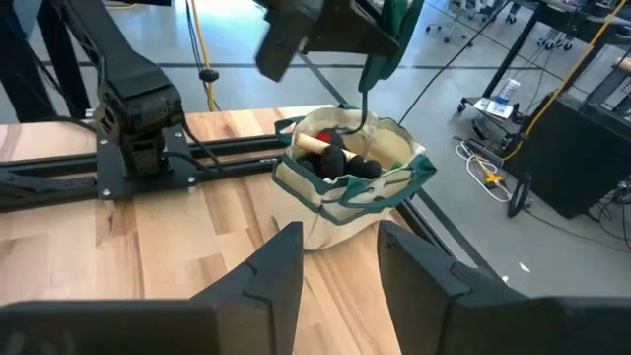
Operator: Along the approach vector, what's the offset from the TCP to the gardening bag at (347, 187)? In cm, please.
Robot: 23.1 centimeters
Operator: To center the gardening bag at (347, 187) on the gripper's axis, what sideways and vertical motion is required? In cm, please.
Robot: right 2.6 centimeters; down 7.8 centimeters
